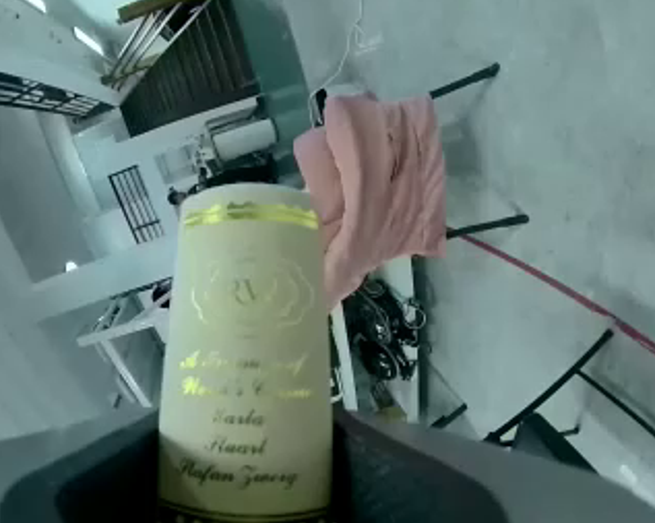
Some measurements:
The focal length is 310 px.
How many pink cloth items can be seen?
There is one pink cloth item.
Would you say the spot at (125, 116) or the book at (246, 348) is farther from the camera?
the spot at (125, 116)
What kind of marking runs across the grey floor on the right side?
Line
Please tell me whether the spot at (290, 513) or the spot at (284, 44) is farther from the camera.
the spot at (284, 44)
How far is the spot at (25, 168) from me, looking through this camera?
4.9 m
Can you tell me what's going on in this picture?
A gripper holds a cream-coloured item with gold and dark lettering in a large room with a grey floor, a staircase and a pink cloth draped over something with black legs.
